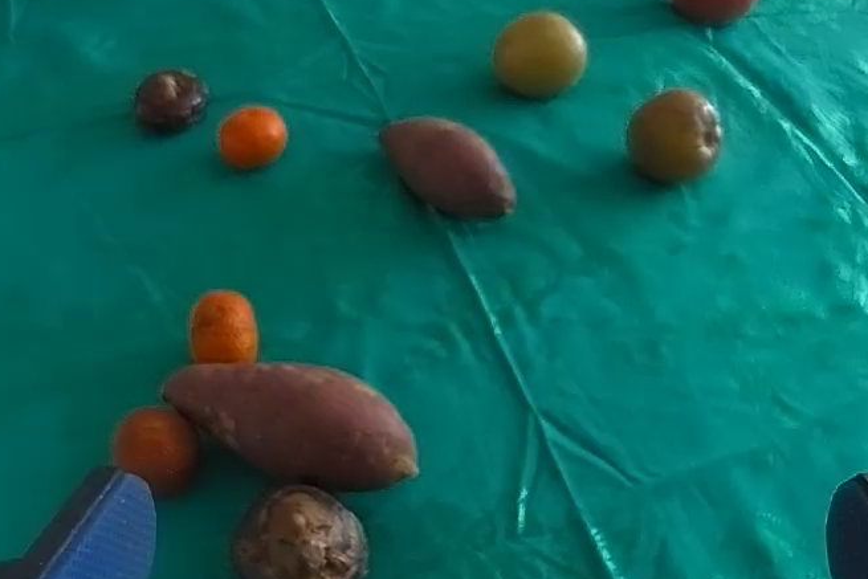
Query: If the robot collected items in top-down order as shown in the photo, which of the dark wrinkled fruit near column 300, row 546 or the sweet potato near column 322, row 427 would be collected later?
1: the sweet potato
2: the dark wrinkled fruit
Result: 2
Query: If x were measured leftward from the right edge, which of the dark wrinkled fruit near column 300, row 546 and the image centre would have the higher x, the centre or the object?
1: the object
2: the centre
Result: 1
